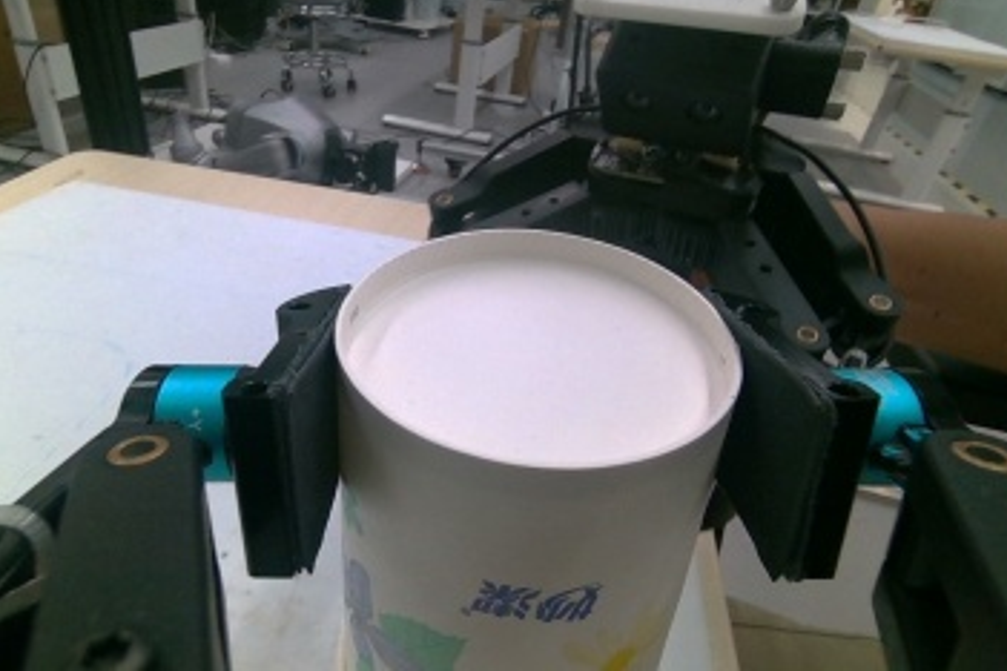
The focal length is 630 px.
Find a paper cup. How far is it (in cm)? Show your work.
Position in the image: (537, 359)
Edges: (342, 450), (718, 450)
Size in the image = 718 - 342 = 376 px
True size ~ 5.0 cm
Distance = focal length * true size / size in the image = 630 * 5.0 / 376 = 8.4 cm
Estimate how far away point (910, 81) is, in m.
3.038
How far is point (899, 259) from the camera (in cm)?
27.3
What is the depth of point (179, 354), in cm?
35.7
